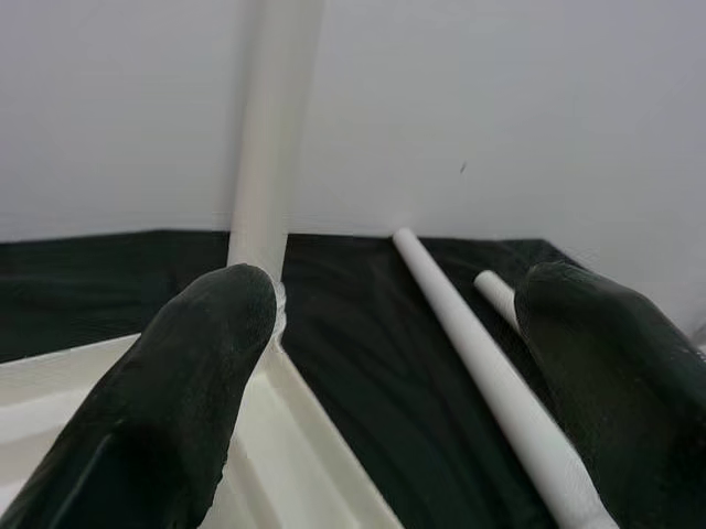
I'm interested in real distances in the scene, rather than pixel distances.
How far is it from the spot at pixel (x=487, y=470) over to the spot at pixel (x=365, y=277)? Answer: around 0.227 m
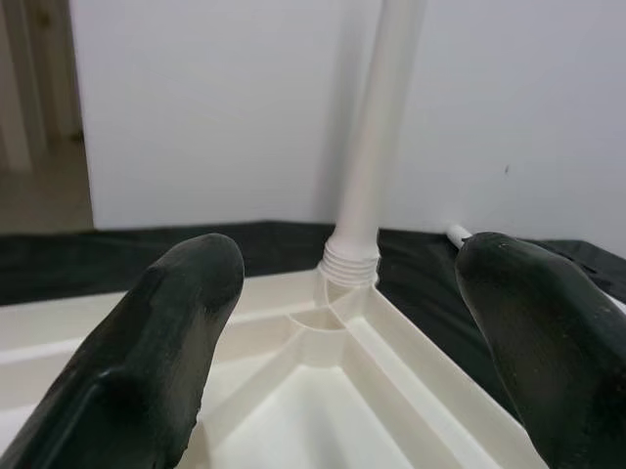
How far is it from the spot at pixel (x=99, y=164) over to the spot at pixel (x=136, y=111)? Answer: around 0.069 m
